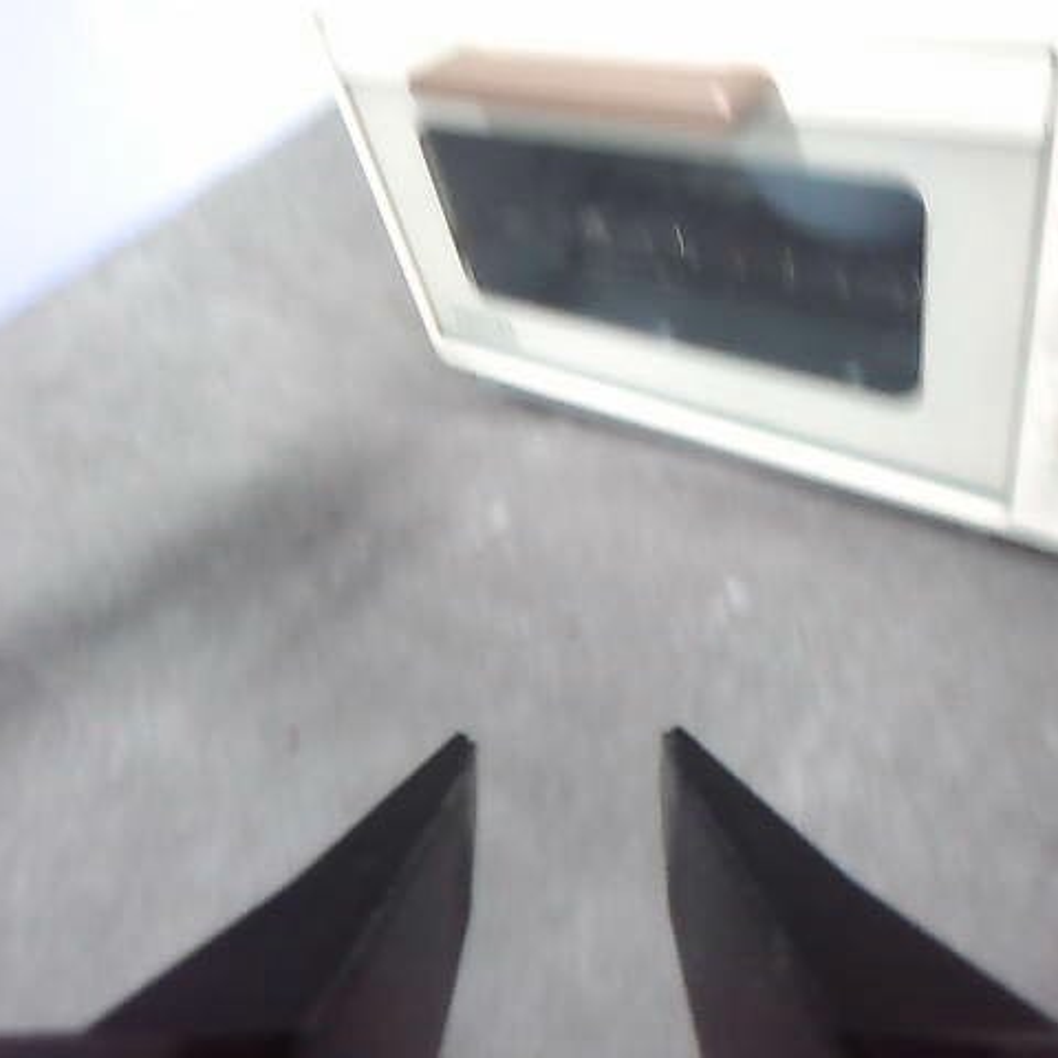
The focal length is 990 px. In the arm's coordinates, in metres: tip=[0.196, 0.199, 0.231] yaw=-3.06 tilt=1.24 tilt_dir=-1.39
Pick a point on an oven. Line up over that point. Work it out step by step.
Oven: pixel (812, 287)
Where the gripper would land: below the picture
Offset right in the picture ≈ 0.066 m
Offset up in the picture ≈ 0.242 m
Picture right, in the arm's axes = (cos(yaw), sin(yaw)) = (cos(-3.06), sin(-3.06)) = (-0.997, -0.082)
Picture up, in the arm's axes = (-sin(yaw), cos(yaw)) = (0.082, -0.997)
Move = offset right × picture right + offset up × picture up = 0.066 × (-0.997, -0.082) + 0.242 × (0.082, -0.997) = (-0.046, -0.247) m
New position = tip + move = (0.196, 0.199) + (-0.046, -0.247) = (0.150, -0.048) m
Distance to move = √((-0.046)² + (-0.247)²) = 0.251 m
Lined up before moving (within 0.02 m)? 0.251 ≥ 0.02, so no
